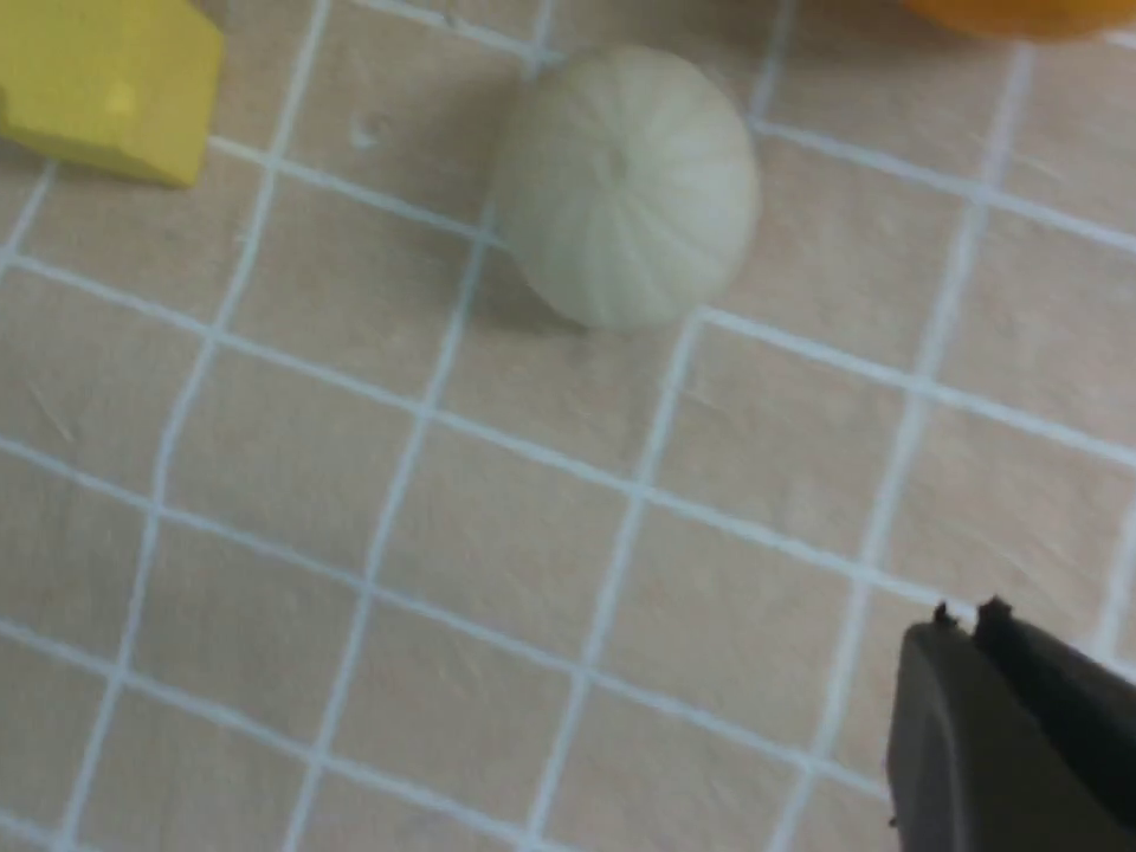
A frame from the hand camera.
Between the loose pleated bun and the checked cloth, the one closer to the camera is the loose pleated bun.
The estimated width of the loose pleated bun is 48 millimeters.
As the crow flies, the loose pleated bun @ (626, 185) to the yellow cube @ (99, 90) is 101 millimeters.
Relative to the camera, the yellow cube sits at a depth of 201 millimeters.
